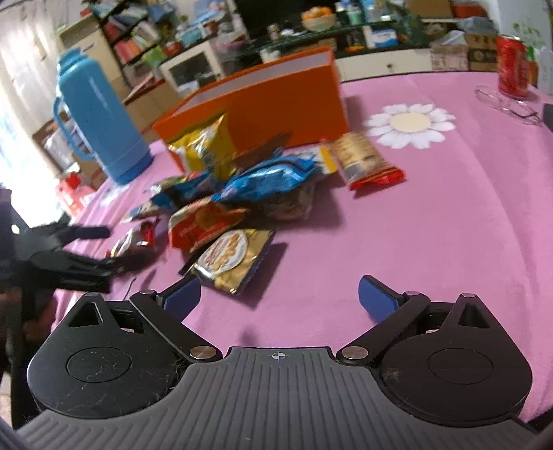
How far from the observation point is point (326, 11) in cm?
120.5

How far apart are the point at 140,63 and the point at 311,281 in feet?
8.392

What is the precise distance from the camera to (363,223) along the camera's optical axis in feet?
0.704

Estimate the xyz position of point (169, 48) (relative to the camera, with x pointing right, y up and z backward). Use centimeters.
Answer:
(-85.6, 127.8, -151.5)

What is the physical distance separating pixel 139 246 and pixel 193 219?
0.100 meters

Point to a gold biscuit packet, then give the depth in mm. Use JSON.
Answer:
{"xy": [235, 260], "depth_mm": 205}

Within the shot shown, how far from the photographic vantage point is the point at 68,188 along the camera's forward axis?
4.730ft

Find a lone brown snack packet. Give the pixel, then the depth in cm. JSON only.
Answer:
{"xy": [363, 159], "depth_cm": 24.4}

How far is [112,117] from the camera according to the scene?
0.460 metres

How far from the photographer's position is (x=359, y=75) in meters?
1.362

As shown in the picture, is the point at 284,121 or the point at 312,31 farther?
the point at 312,31

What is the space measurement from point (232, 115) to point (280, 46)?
147.3 cm

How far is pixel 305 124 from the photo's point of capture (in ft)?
1.054

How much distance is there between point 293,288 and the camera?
192 millimetres

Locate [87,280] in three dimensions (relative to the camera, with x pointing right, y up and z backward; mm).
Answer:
(-185, -60, -189)

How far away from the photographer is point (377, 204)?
0.224m

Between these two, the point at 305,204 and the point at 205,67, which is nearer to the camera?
the point at 305,204

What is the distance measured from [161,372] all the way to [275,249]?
0.602 feet

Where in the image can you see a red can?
(513, 66)
